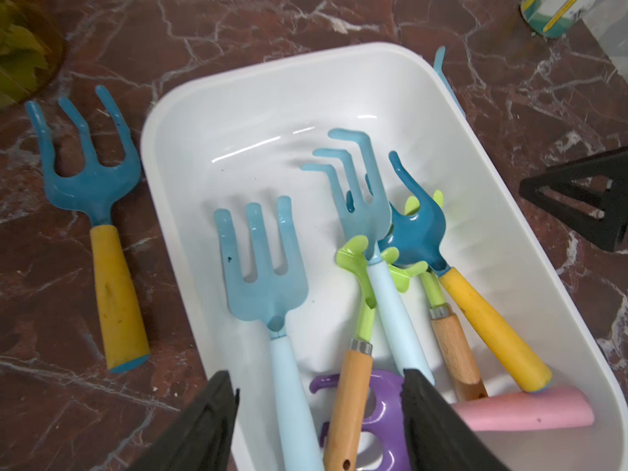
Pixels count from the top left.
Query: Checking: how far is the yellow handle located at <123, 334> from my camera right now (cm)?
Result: The depth is 18.2 centimeters.
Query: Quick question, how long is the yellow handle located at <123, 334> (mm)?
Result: Maybe 102 millimeters.
